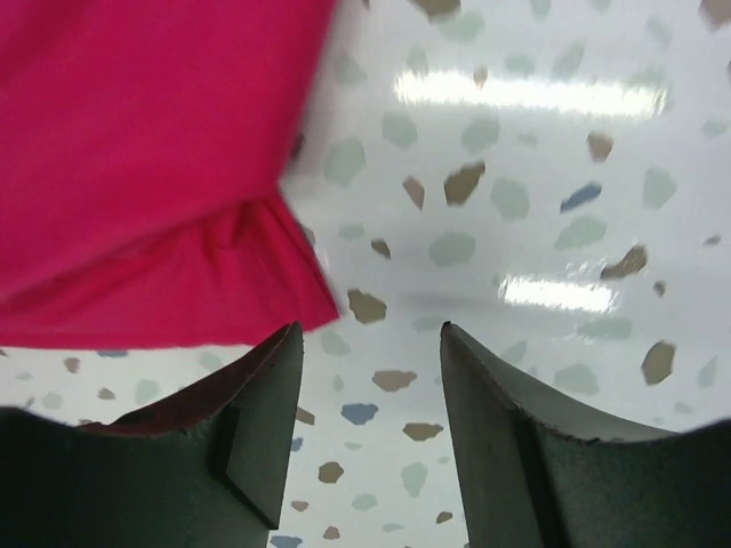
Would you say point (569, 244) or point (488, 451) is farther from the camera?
Point (569, 244)
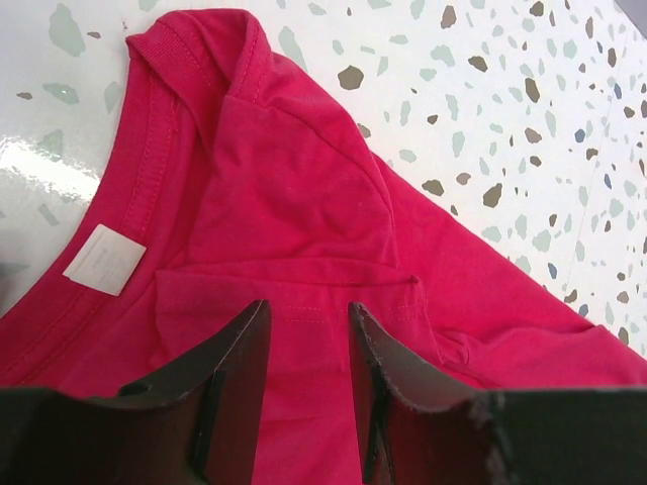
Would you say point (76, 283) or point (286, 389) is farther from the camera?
Point (286, 389)
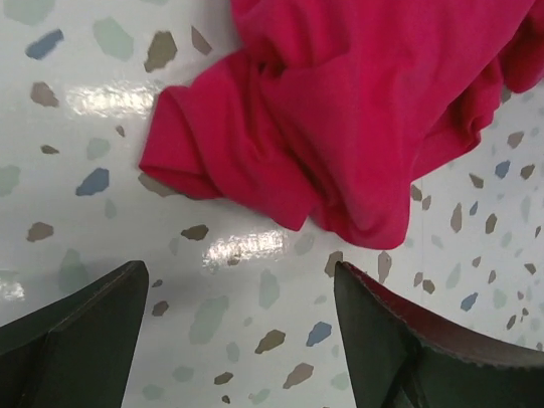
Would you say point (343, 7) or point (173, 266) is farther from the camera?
Point (173, 266)
